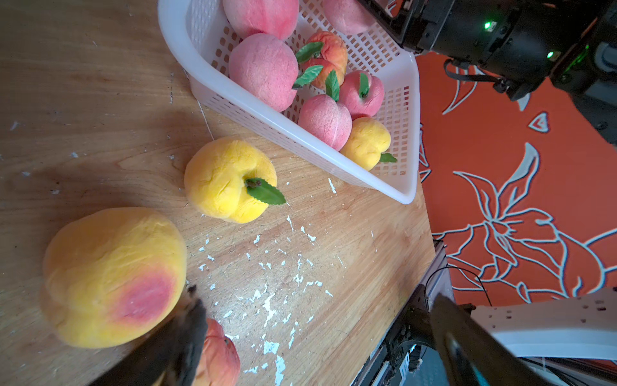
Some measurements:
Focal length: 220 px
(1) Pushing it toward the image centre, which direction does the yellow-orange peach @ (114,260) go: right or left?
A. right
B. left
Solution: A
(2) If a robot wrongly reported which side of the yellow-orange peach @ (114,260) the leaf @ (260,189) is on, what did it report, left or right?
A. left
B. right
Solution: A
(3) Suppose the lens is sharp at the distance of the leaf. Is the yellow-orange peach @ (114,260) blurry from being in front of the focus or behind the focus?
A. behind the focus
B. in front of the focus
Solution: B
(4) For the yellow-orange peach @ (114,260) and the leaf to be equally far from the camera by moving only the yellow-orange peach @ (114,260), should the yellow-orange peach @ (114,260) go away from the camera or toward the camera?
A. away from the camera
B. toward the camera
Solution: A
